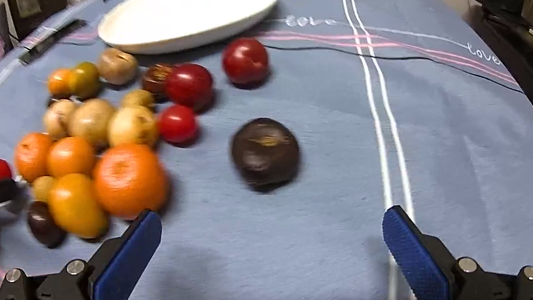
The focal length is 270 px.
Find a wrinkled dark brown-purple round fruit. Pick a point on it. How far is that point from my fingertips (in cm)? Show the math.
Where the fingertips would meet: pixel (275, 206), depth ~ 12.9 cm
Wrinkled dark brown-purple round fruit: pixel (265, 151), depth ~ 15.5 cm
Ahead = object depth - fingertip depth = 15.5 - 12.9 = 2.6 cm
Right of the fingertips ~ -0.6 cm
Down from the fingertips ~ -2.6 cm
Distance = sqrt(ahead**2 + right**2 + down**2) = sqrt(2.6**2 + (-0.6)**2 + (-2.6)**2) = 3.7 cm
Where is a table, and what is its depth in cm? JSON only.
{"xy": [450, 154], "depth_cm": 16.9}
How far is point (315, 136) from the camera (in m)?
0.189
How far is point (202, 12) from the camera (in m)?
0.351
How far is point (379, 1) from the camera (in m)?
0.367
